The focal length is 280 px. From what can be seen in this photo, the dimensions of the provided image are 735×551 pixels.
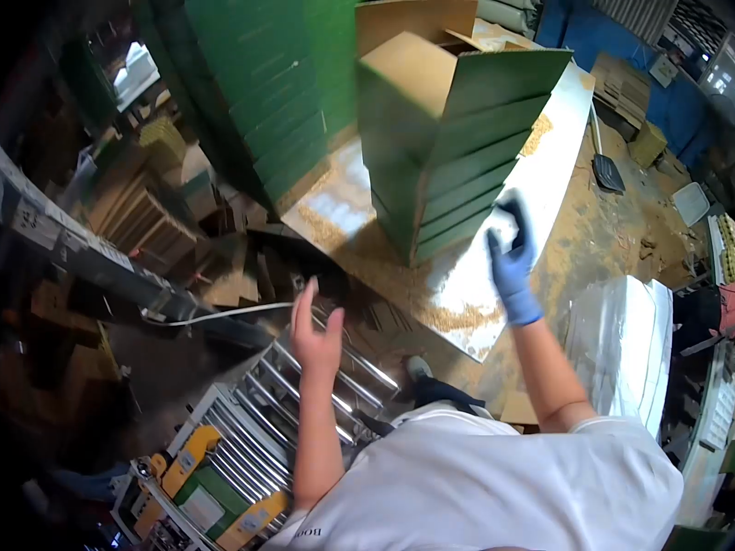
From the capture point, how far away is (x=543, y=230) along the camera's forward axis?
82.5 centimetres

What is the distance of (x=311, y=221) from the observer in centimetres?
85.8

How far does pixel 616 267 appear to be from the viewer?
61.63 inches

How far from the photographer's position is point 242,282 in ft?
3.337

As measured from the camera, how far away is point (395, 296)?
0.767 m

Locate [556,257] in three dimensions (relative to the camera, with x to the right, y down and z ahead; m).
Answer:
(1.286, -0.118, 1.608)

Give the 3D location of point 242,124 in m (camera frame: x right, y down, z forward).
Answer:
(-0.281, -0.324, 0.509)

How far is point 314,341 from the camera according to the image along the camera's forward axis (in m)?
0.393

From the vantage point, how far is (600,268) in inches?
62.43

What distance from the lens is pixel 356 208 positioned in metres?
0.882

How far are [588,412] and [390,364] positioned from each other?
1.180 metres

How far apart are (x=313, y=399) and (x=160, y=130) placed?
2.518 m

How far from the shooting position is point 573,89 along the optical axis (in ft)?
4.161

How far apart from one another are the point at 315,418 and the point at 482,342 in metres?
0.507

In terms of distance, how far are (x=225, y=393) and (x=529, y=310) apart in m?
0.875

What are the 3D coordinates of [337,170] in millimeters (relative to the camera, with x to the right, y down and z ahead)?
(-110, -367, 938)
